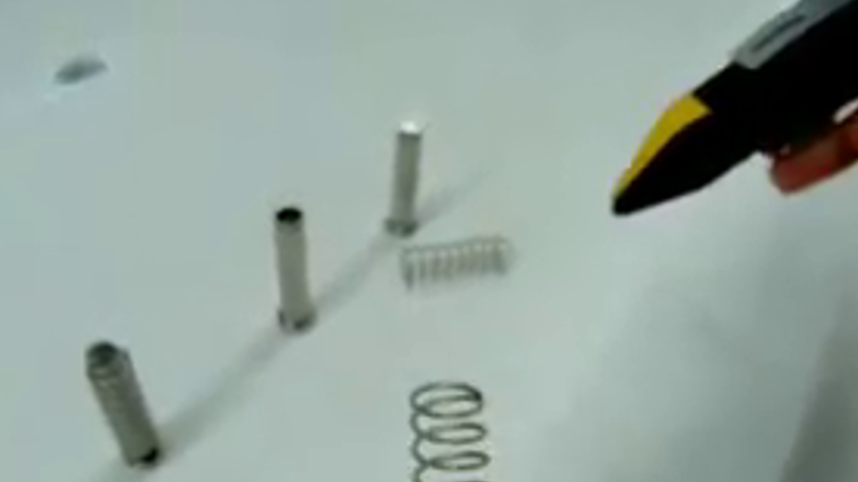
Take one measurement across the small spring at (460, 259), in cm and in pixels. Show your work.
Physical size ≈ 5.5 cm
Endpoints: (401, 268), (512, 253)
Size in pixels = √((512 − 401)² + (268 − 253)²) = 112 px
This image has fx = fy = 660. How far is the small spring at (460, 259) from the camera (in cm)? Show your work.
Depth = focal length × physical size ÷ size in pixels = 660 × 5.5 ÷ 112 = 32.4 cm
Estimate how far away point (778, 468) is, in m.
0.235
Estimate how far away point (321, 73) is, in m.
0.455
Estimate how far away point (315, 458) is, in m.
0.225
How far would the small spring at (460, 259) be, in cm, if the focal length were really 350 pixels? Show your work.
Depth = focal length × physical size ÷ size in pixels = 350 × 5.5 ÷ 112 = 17.2 cm
